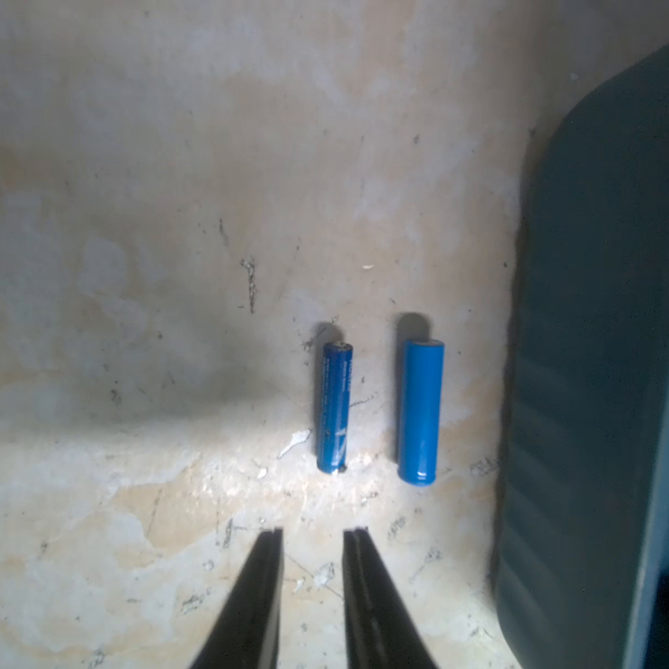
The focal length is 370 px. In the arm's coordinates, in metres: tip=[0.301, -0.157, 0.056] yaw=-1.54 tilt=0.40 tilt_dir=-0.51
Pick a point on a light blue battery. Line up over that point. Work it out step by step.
Light blue battery: pixel (421, 411)
Spot straight below the gripper: (301, 467)
Error right in the picture ≈ 0.041 m
Error up in the picture ≈ 0.021 m
Picture right, in the arm's axes = (cos(yaw), sin(yaw)) = (cos(-1.54), sin(-1.54)) = (0.031, -1.000)
Picture up, in the arm's axes = (-sin(yaw), cos(yaw)) = (1.000, 0.031)
Move = error right * picture right + error up * picture up = 0.041 * (0.031, -1.000) + 0.021 * (1.000, 0.031) = (0.022, -0.040) m
Goal = tip + move = (0.301, -0.157) + (0.022, -0.040) = (0.323, -0.197) m
Distance to move = sqrt(0.022^2 + (-0.040)^2) = 0.046 m
Lined up to begin with (within 0.02 m)? 0.046 >= 0.02, so no
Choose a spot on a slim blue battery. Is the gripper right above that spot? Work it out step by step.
Slim blue battery: pixel (334, 405)
Spot straight below the gripper: (301, 467)
Error right in the picture ≈ 0.011 m
Error up in the picture ≈ 0.024 m
Picture right, in the arm's axes = (cos(yaw), sin(yaw)) = (cos(-1.54), sin(-1.54)) = (0.031, -1.000)
Picture up, in the arm's axes = (-sin(yaw), cos(yaw)) = (1.000, 0.031)
Move = error right * picture right + error up * picture up = 0.011 * (0.031, -1.000) + 0.024 * (1.000, 0.031) = (0.024, -0.010) m
Goal = tip + move = (0.301, -0.157) + (0.024, -0.010) = (0.325, -0.167) m
Distance to move = sqrt(0.024^2 + (-0.010)^2) = 0.026 m
Lined up (within 0.02 m)? 0.026 >= 0.02, so no
